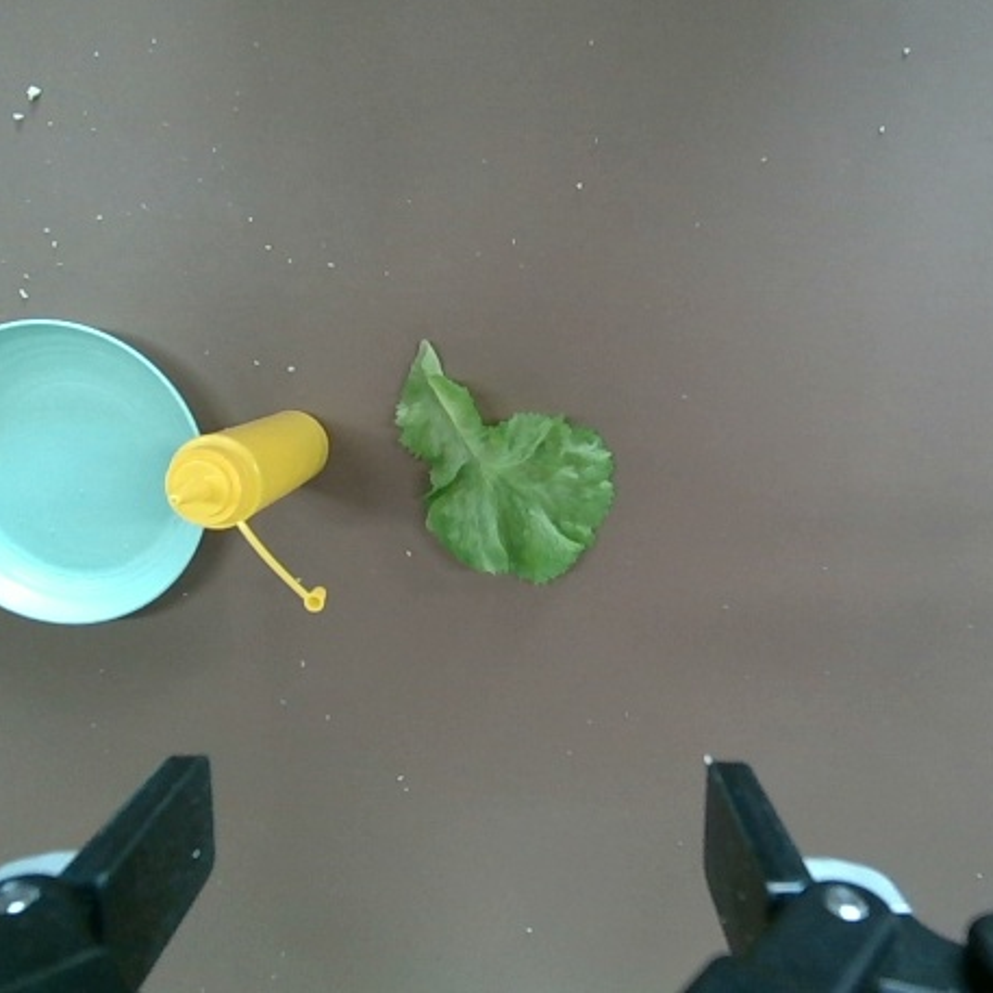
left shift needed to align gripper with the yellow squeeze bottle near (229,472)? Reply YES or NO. YES
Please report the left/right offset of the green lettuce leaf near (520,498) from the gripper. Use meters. 0.013 m right to line up with the green lettuce leaf near (520,498).
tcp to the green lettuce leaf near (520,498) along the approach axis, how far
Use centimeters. 38.4 cm along the approach axis.
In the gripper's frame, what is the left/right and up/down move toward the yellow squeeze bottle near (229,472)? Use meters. In the gripper's own frame, pointing the fingers straight at the yellow squeeze bottle near (229,472) calls for a shift of 0.128 m left and 0.033 m up.
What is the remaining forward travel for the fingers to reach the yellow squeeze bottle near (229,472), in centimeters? Still 24.7 cm.
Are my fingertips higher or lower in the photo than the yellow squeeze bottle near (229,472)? In the photo, the fingertips appear lower than the yellow squeeze bottle near (229,472).
